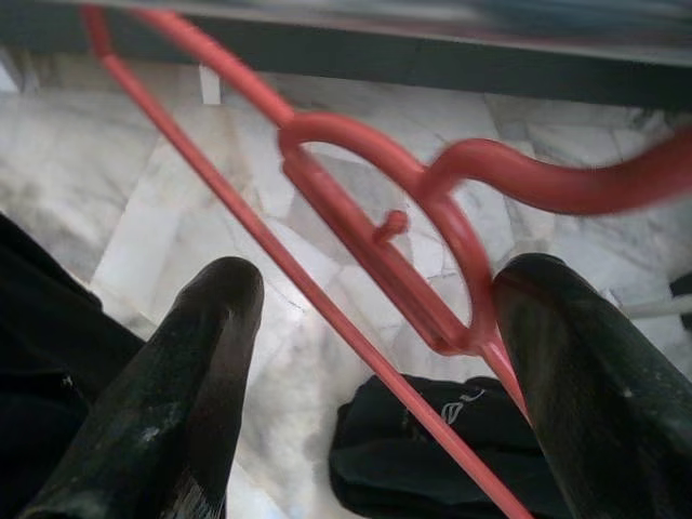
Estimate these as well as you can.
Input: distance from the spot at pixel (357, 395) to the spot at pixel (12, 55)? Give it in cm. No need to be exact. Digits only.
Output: 99
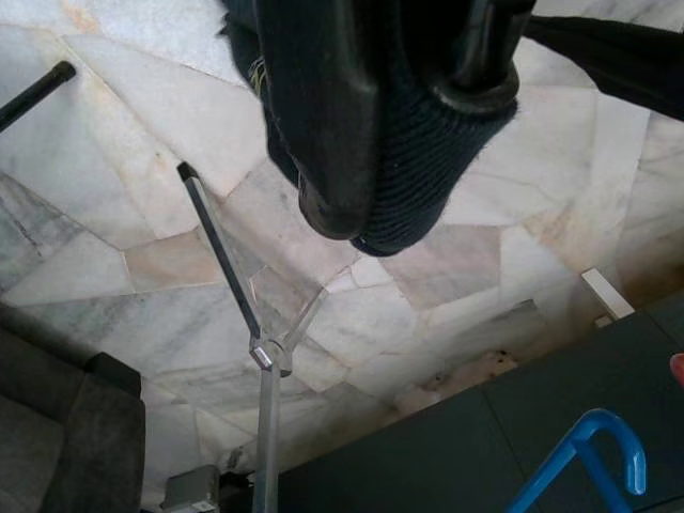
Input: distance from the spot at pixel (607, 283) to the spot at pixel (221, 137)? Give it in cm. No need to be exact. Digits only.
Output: 98
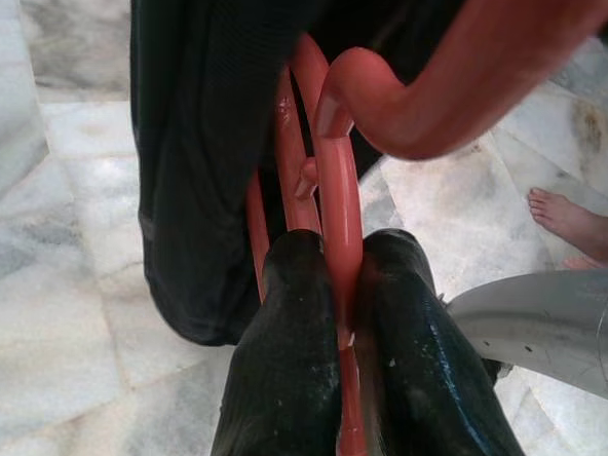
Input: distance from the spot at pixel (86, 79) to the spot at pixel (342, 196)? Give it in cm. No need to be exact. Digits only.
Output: 96
